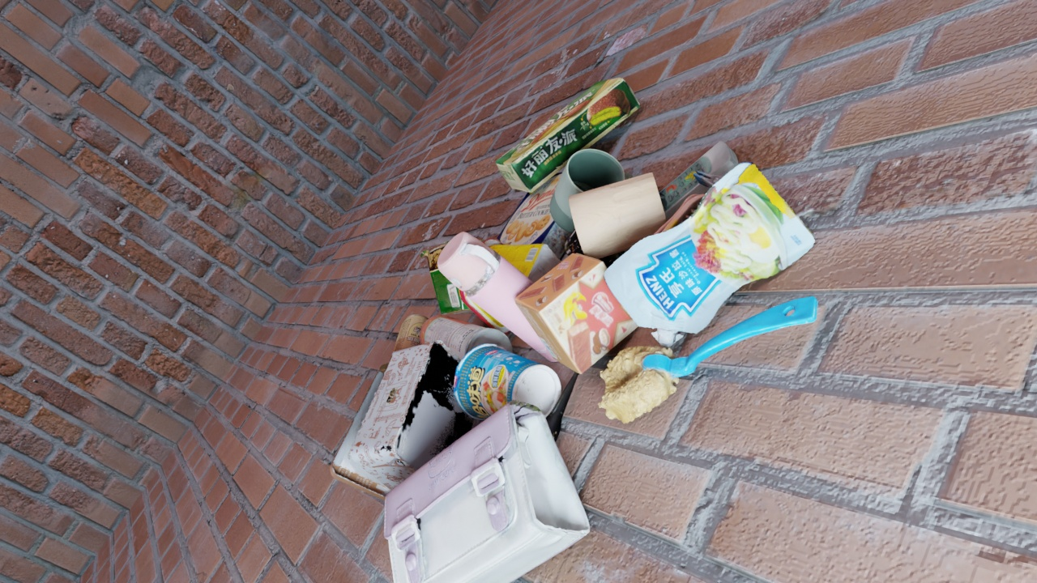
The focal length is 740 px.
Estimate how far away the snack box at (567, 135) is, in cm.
125.6
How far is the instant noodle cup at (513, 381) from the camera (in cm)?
89.3
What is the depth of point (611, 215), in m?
0.867
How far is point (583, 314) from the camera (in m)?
0.814
